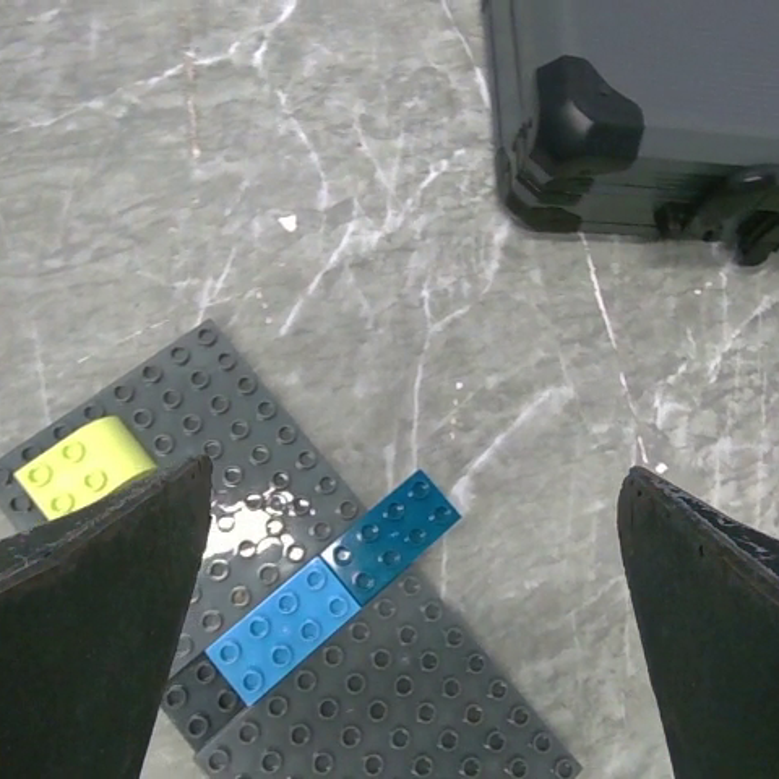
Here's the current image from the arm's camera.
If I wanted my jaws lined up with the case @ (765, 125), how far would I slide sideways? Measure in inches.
Right 6.9 inches
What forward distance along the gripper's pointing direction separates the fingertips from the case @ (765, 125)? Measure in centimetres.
26.2 centimetres
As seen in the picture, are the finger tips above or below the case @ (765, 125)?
Below
